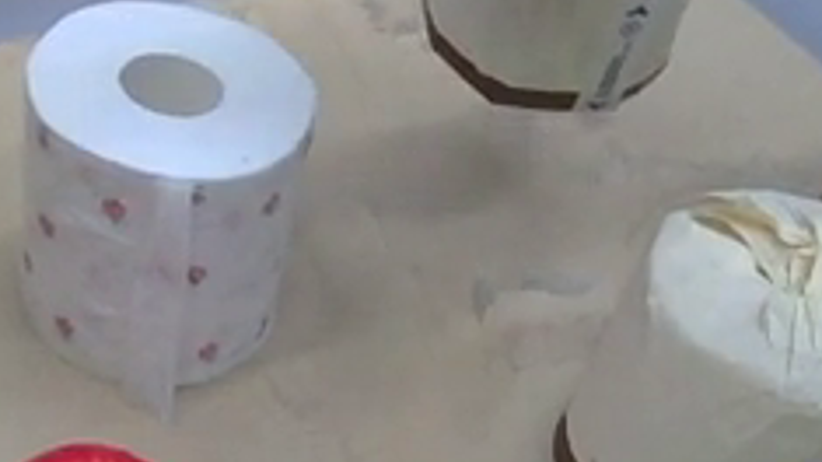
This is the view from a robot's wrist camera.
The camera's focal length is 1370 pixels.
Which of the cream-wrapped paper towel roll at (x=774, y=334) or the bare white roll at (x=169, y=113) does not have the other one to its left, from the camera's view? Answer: the bare white roll
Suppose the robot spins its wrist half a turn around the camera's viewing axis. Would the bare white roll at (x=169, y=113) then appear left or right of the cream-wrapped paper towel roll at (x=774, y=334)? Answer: right
